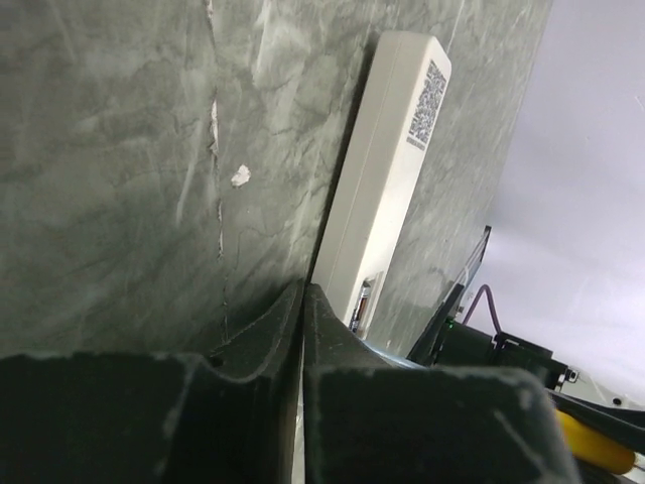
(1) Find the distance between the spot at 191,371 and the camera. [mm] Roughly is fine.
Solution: 34 mm
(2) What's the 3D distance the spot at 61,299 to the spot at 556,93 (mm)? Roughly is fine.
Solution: 668 mm
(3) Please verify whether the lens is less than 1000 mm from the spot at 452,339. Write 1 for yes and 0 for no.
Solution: 1
